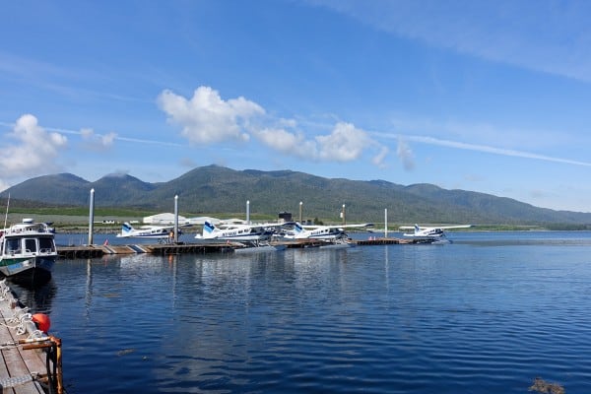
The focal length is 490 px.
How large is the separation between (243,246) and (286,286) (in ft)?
139

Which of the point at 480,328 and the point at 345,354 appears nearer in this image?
the point at 345,354

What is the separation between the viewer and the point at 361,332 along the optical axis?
63.5 feet

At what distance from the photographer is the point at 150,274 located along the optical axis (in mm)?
41812

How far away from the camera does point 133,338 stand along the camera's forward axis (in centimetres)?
1847

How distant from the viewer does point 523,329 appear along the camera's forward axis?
66.4 feet

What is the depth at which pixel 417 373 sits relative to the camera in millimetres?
14367

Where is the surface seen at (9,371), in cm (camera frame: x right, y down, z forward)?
(-651, 398, 1112)

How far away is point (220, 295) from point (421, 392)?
18.1 m

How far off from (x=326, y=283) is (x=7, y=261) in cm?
2253

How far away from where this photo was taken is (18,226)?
3612cm

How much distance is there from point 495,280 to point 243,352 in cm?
2657

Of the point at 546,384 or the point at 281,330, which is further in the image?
the point at 281,330

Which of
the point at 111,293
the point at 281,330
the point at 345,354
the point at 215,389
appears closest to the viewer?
the point at 215,389

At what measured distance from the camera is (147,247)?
2689 inches

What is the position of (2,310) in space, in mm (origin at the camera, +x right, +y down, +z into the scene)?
(-11346, 4405, 18938)

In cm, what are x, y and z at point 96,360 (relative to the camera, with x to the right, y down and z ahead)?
(-638, 522, 1566)

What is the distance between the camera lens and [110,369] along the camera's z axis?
14656 millimetres

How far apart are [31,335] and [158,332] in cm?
686

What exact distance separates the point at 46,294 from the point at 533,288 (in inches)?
1240

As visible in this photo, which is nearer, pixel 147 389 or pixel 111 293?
pixel 147 389

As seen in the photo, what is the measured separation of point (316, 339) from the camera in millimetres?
18188

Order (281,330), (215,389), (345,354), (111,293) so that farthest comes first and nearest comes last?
(111,293)
(281,330)
(345,354)
(215,389)
